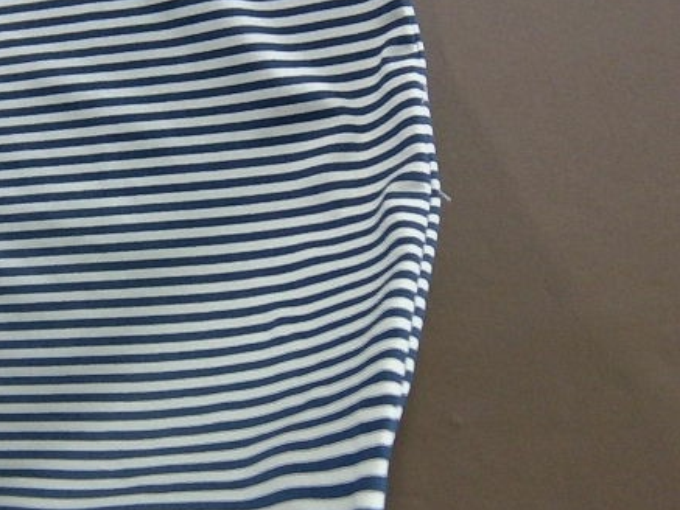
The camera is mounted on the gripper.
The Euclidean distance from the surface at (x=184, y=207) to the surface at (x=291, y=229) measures 3.8 cm.
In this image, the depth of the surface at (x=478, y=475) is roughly 23.5 cm.
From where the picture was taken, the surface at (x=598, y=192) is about 23.6 cm away.
